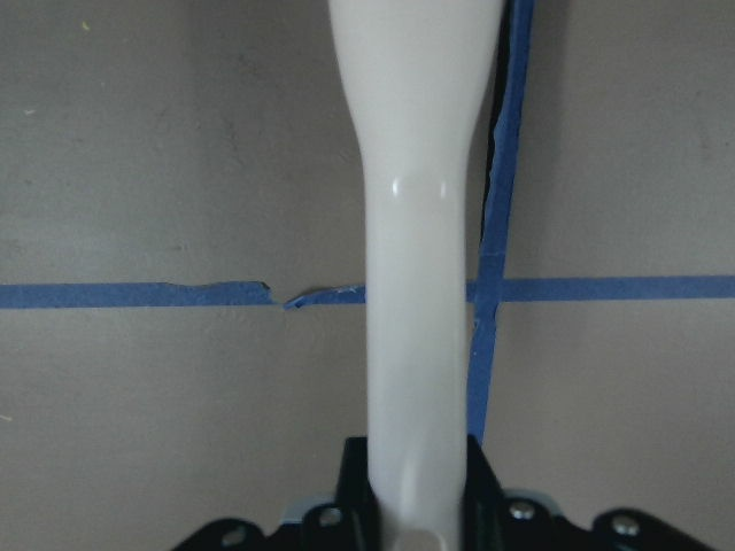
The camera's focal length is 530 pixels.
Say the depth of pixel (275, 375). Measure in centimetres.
Its depth is about 21.5 centimetres.
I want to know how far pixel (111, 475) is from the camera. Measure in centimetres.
23.3 centimetres or so.
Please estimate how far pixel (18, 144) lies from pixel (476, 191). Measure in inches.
Approximately 6.0 inches.
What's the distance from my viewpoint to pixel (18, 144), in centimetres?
I'd estimate 17.3 centimetres.
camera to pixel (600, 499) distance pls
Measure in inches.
About 9.9 inches from the camera.
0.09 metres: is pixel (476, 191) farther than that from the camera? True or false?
True
